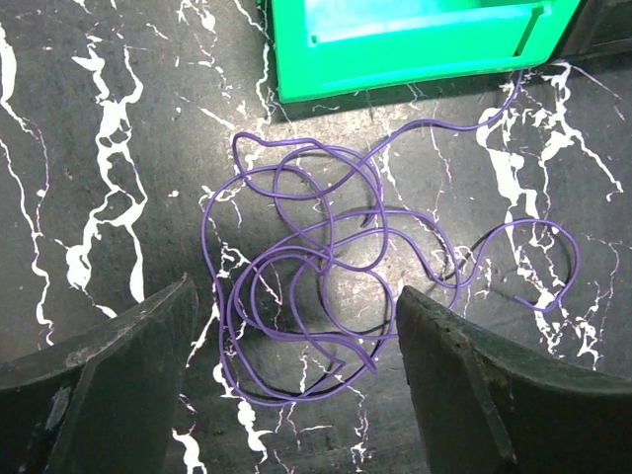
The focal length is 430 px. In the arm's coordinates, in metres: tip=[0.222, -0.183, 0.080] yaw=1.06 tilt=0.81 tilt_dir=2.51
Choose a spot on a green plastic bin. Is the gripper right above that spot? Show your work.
Green plastic bin: pixel (355, 44)
Spot straight below the gripper: (278, 267)
Error right in the image ~ 0.026 m
Error up in the image ~ 0.093 m
Image right, in the arm's axes = (cos(yaw), sin(yaw)) = (cos(1.06), sin(1.06)) = (0.489, 0.872)
Image up, in the arm's axes = (-sin(yaw), cos(yaw)) = (-0.872, 0.489)
Move = error right * image right + error up * image up = 0.026 * (0.489, 0.872) + 0.093 * (-0.872, 0.489) = (-0.068, 0.068) m
New position = tip + move = (0.222, -0.183) + (-0.068, 0.068) = (0.154, -0.115) m
Length of the move = sqrt((-0.068)**2 + 0.068**2) = 0.096 m
Lined up (within 0.02 m)? 0.096 >= 0.02, so no
